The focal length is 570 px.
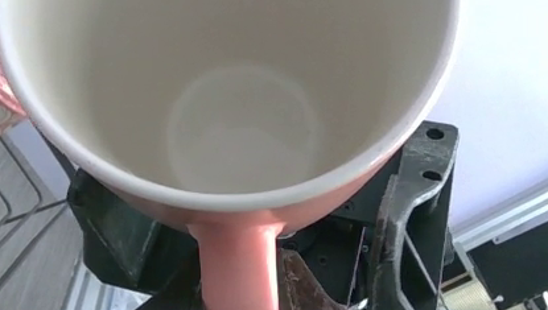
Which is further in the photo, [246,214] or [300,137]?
[300,137]

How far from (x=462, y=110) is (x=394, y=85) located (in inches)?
28.81

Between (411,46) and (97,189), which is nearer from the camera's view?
(411,46)

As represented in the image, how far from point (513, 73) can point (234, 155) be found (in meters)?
0.73

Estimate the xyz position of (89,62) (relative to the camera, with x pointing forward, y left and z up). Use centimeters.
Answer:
(12.4, 4.0, 2.0)

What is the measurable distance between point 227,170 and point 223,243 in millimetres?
51

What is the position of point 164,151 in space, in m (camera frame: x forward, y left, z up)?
(0.154, 0.030, 0.001)

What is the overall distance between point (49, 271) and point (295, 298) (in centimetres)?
56.5

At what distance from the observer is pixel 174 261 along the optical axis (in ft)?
0.78

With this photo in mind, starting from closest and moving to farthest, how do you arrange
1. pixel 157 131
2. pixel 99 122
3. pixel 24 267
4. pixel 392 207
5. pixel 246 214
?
1. pixel 246 214
2. pixel 99 122
3. pixel 157 131
4. pixel 392 207
5. pixel 24 267

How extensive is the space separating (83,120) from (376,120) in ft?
0.20

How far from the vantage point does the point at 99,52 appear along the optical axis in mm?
127

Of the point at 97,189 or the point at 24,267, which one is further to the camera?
the point at 24,267

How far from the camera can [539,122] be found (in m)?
0.82

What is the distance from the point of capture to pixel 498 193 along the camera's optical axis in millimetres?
863

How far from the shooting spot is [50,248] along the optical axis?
0.63m

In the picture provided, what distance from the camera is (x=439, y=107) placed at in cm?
80.3

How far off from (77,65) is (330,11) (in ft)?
0.20

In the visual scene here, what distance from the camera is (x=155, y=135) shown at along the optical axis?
152mm

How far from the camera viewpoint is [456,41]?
0.314 ft

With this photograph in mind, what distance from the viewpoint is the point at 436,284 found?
0.21 meters

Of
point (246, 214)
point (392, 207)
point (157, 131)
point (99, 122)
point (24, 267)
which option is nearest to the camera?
point (246, 214)

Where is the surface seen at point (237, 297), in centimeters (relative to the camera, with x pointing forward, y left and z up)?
(10.2, 0.7, -2.6)
